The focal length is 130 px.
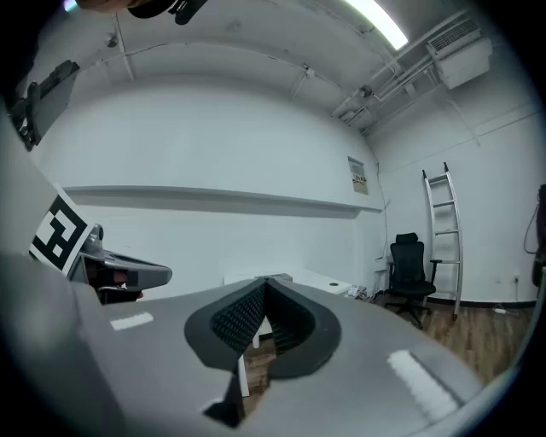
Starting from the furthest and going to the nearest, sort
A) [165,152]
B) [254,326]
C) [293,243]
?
[293,243], [165,152], [254,326]

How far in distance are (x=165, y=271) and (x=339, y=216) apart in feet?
6.243

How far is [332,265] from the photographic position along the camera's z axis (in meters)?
1.507

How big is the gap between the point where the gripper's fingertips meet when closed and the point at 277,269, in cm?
124.4

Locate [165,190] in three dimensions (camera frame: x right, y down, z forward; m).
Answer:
(-0.922, -0.221, 0.947)

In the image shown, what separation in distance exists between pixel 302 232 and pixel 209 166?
1.148 m

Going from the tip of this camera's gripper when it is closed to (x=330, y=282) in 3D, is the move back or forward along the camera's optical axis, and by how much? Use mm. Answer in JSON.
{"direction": "forward", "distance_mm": 755}

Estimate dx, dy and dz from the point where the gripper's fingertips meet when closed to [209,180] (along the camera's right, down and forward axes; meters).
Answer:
(-0.497, -0.344, 0.882)

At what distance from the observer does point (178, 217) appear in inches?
39.48

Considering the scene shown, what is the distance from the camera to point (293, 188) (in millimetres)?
1261

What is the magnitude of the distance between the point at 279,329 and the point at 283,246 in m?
1.257

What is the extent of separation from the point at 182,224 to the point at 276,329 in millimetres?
1204

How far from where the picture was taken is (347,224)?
5.644 feet

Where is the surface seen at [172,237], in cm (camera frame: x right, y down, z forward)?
(-84.8, 19.0, 95.8)

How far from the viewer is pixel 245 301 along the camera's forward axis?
76 millimetres

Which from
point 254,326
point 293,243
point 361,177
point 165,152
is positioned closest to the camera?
point 254,326

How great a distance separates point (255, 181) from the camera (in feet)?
3.699

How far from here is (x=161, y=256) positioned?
2.937 feet

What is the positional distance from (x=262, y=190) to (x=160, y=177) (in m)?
0.875

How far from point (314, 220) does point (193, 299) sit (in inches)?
61.09

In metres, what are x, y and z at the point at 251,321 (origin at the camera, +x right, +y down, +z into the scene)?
(-0.014, 0.079, 0.080)

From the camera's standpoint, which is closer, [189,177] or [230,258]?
[189,177]

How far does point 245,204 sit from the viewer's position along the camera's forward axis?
4.062 feet

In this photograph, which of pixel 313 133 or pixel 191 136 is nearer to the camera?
pixel 191 136

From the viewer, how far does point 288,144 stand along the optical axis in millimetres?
1332

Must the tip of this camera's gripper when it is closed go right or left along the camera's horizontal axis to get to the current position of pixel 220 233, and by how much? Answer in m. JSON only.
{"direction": "left", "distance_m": 0.444}

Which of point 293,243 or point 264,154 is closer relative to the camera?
point 264,154
